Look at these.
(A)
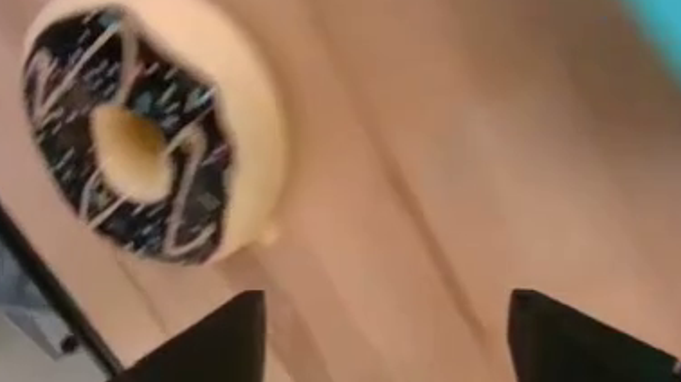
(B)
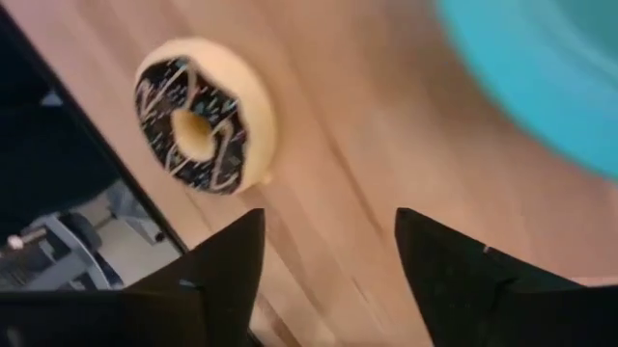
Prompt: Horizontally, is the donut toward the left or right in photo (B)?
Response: left

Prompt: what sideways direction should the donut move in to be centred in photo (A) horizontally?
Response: right

